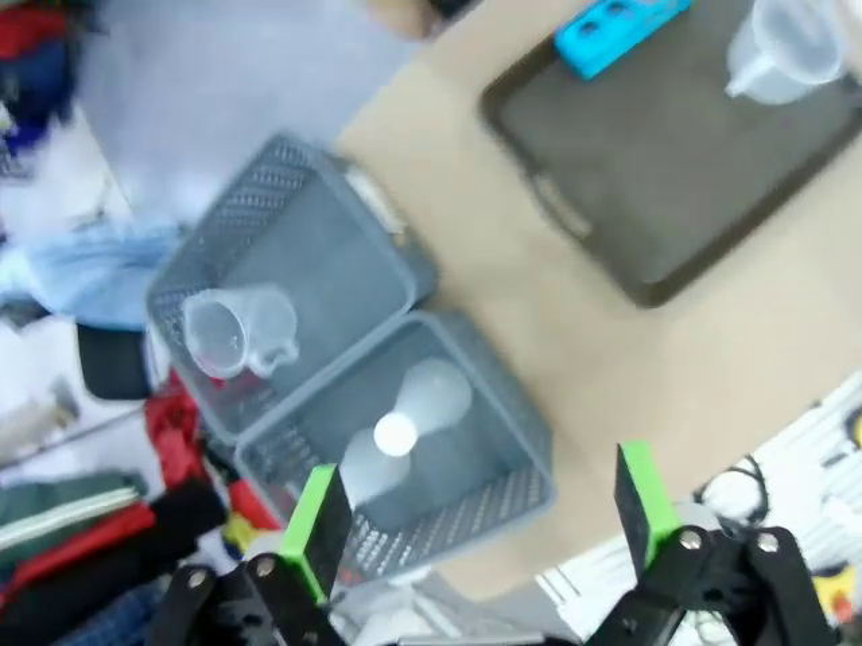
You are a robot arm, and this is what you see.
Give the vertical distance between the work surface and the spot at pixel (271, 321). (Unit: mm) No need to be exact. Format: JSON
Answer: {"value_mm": 68}
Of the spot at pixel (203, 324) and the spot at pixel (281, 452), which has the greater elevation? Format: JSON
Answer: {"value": "spot at pixel (203, 324)"}
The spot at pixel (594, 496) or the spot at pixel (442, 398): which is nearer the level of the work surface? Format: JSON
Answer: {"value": "spot at pixel (594, 496)"}
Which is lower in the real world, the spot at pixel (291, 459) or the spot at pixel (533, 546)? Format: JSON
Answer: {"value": "spot at pixel (533, 546)"}
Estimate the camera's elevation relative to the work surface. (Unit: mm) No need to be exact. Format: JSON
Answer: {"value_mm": 529}
